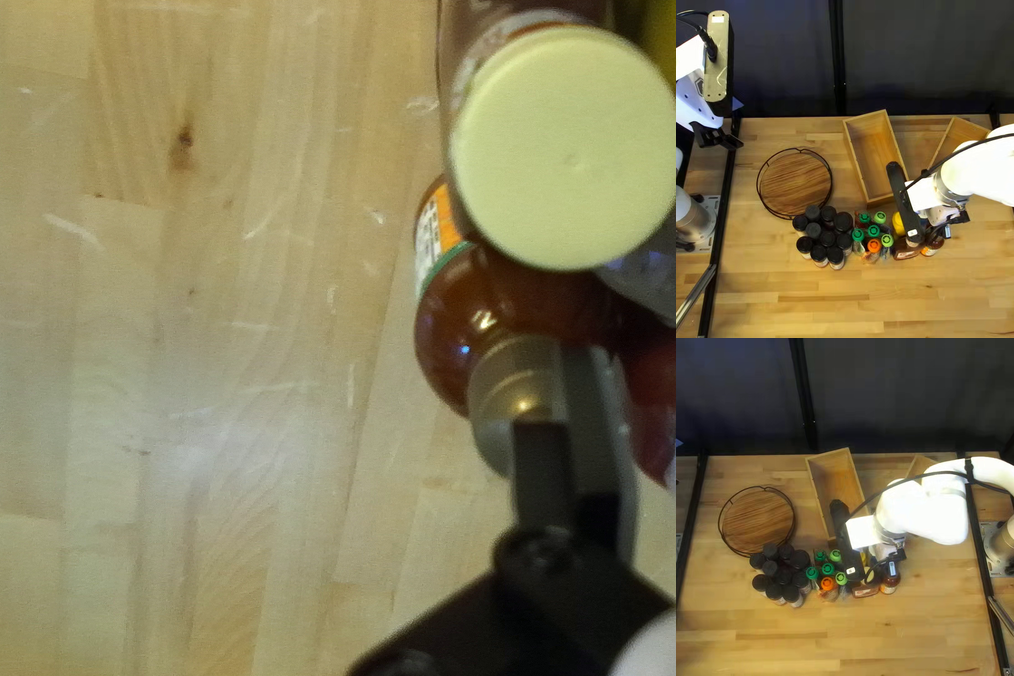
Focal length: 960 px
[request] Which is the more faraway one, the spot at (234, 102) or the cream-capped bottle seen at (569, 146)? Answer in JSON.
[reply] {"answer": "spot at (234, 102)"}
[request] Distance of the spot at (188, 617) from the lens, in centimeters? Answer in JSON.
[reply] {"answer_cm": 42.9}
[request] What's the range from the camera to the spot at (308, 427), in centimeters? Answer in JSON.
[reply] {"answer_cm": 38.9}
[request] From the viewpoint of this shot, is the spot at (110, 36) under 20cm away? Answer in JSON.
[reply] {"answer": false}
